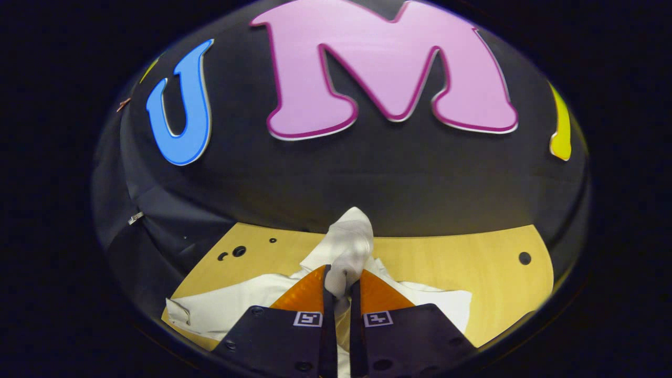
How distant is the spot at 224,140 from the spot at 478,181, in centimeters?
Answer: Roughly 44.5 cm.
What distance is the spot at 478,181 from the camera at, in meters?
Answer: Roughly 0.215 m.
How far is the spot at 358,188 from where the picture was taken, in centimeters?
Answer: Roughly 27.3 cm.
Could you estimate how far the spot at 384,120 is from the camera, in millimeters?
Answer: Roughly 180 mm.
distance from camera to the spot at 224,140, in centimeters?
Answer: Roughly 22.7 cm.
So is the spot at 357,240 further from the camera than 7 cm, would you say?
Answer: Yep.
